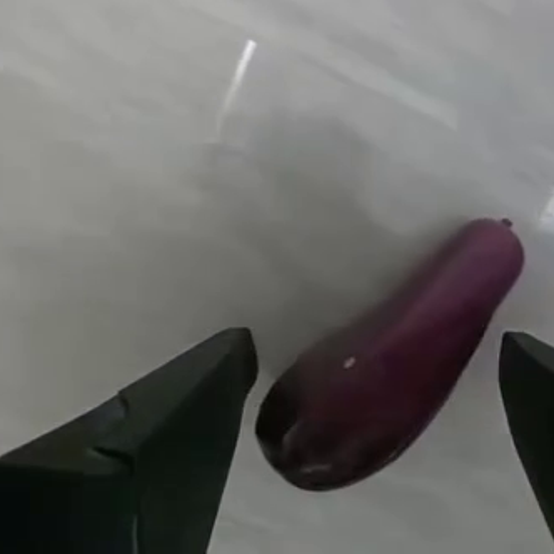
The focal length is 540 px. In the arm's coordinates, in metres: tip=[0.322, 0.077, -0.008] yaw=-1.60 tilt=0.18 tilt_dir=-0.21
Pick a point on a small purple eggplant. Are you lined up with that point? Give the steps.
Small purple eggplant: at (354, 401)
Where the gripper would land: (378, 348)
Offset right in the picture ≈ -0.006 m
Offset up in the picture ≈ -0.003 m
Picture right, in the arm's axes = (cos(yaw), sin(yaw)) = (cos(-1.60), sin(-1.60)) = (-0.029, -1.000)
Picture up, in the arm's axes = (-sin(yaw), cos(yaw)) = (1.000, -0.029)
Move = offset right × picture right + offset up × picture up = -0.006 × (-0.029, -1.000) + (-0.003) × (1.000, -0.029) = (-0.003, 0.006) m
Target = tip + move = (0.322, 0.077) + (-0.003, 0.006) = (0.319, 0.083) m
Length of the move = √((-0.003)² + 0.006²) = 0.007 m
Lined up (within 0.02 m)? 0.007 < 0.02, so yes
